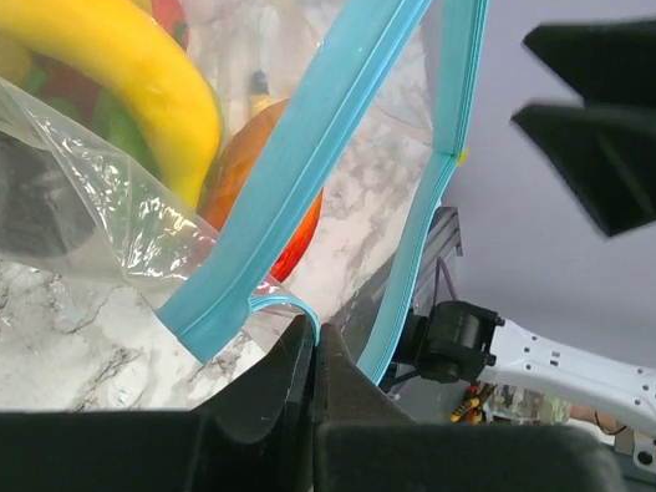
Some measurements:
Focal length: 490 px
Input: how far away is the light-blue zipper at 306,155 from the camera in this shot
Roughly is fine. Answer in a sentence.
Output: The depth of the light-blue zipper at 306,155 is 10cm.
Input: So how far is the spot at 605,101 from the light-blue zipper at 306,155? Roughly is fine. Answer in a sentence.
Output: Measured in 3D, the distance from the spot at 605,101 to the light-blue zipper at 306,155 is 24cm.
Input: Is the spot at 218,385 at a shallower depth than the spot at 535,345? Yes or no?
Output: yes
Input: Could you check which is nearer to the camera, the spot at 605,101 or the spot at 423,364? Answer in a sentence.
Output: Comparing the spot at 605,101 and the spot at 423,364, the smaller distance from the camera belongs to the spot at 605,101.
